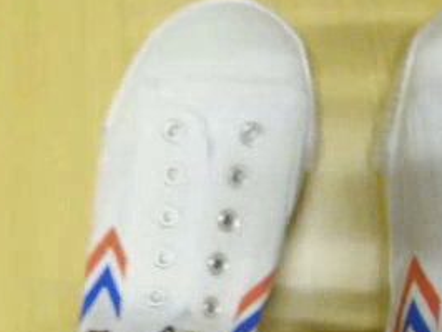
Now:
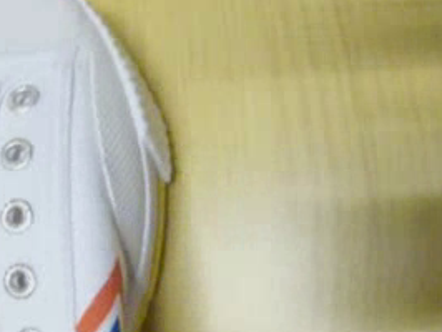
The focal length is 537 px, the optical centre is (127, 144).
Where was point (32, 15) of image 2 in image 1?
out of view
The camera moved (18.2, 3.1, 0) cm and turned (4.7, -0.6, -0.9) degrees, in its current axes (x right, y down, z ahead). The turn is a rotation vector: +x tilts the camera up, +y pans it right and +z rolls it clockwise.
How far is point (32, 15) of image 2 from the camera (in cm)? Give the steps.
In image 1: out of view, so can't triangulate
Depth ≈ 16.0 cm
